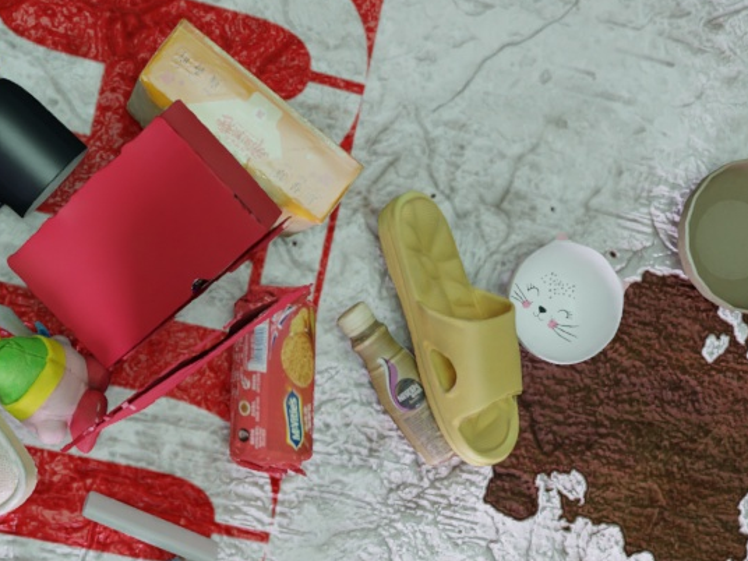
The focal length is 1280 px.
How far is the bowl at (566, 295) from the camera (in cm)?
122.5
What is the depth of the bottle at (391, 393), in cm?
119.4
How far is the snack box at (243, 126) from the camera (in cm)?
111.7
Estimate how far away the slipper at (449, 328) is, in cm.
117.0
